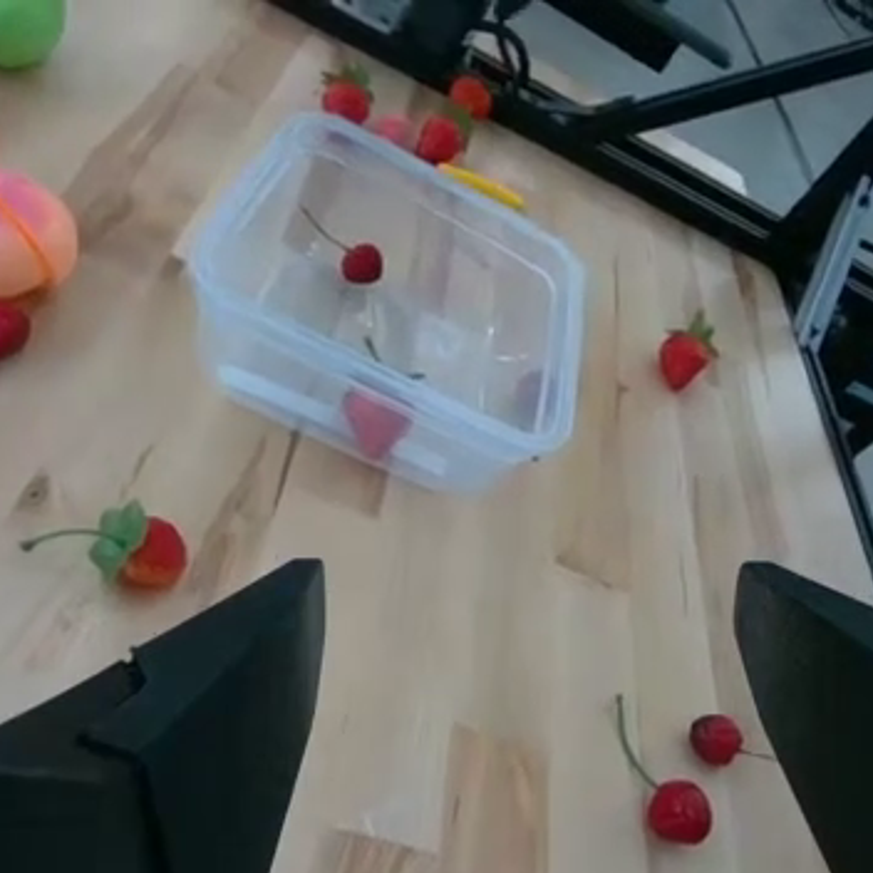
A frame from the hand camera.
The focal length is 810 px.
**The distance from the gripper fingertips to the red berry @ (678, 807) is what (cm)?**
24.8

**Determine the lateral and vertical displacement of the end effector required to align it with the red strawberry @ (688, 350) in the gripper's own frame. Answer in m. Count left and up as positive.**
[-0.135, -0.058]

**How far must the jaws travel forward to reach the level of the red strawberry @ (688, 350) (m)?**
0.414

